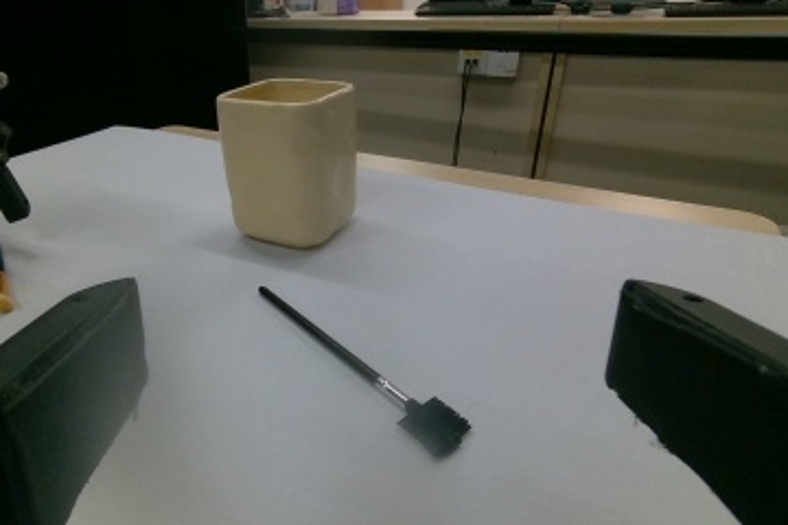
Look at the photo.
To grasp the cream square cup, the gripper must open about 0.097 m.
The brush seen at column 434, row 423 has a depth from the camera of 0.213 m.
